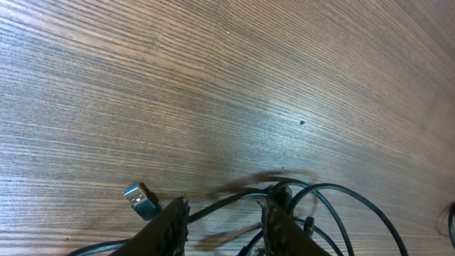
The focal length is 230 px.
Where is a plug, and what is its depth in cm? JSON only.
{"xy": [141, 198], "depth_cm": 17.6}
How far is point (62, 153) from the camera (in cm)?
14.7
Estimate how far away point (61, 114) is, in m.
0.14
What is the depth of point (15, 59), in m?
0.13
